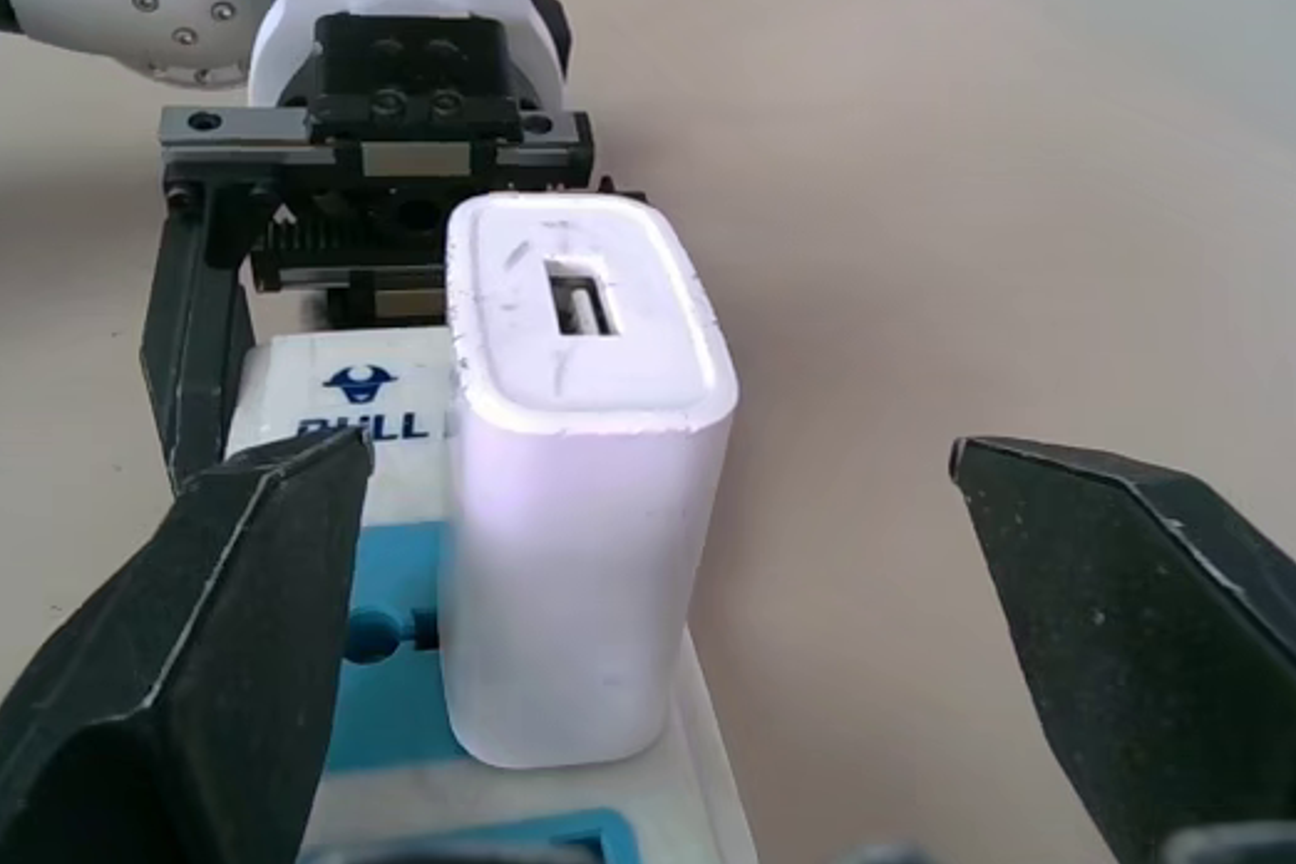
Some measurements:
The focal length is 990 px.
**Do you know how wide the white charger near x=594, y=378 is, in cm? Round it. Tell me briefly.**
Width-wise, the white charger near x=594, y=378 comes in at 2 centimetres.

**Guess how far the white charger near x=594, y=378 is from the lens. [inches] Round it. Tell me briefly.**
The white charger near x=594, y=378 appears at a camera distance of 3 inches.

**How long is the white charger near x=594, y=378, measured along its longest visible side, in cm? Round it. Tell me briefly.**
From one end to the other, the white charger near x=594, y=378 is roughly 6 centimetres.

